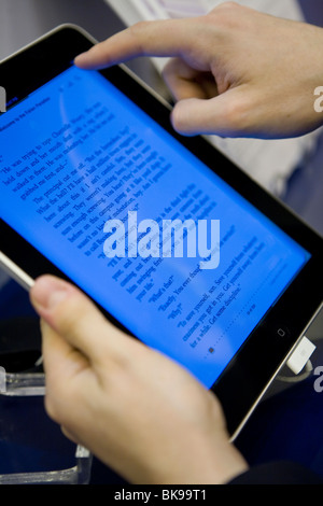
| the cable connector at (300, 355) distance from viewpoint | 0.413 m |
